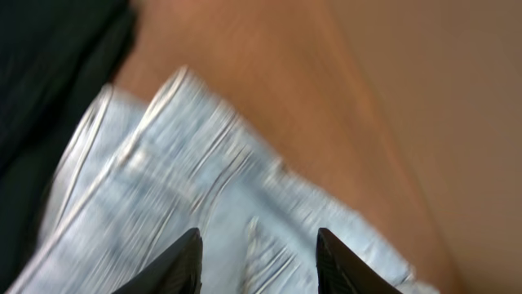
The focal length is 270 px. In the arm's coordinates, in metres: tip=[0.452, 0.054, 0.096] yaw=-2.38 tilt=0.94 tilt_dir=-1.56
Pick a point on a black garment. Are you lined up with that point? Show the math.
Black garment: at (66, 37)
Going straight down, the gripper lands at: (144, 218)
Offset right in the picture: about -0.056 m
Offset up in the picture: about 0.108 m
Picture right, in the arm's axes = (cos(yaw), sin(yaw)) = (cos(-2.38), sin(-2.38)) = (-0.724, -0.690)
Picture up, in the arm's axes = (-sin(yaw), cos(yaw)) = (0.690, -0.724)
Move = offset right * picture right + offset up * picture up = -0.056 * (-0.724, -0.690) + 0.108 * (0.690, -0.724) = (0.115, -0.040) m
Target = tip + move = (0.452, 0.054) + (0.115, -0.040) = (0.567, 0.014) m
Length of the move = sqrt(0.115^2 + (-0.040)^2) = 0.122 m
Lined up (within 0.02 m)? 0.122 >= 0.02, so no
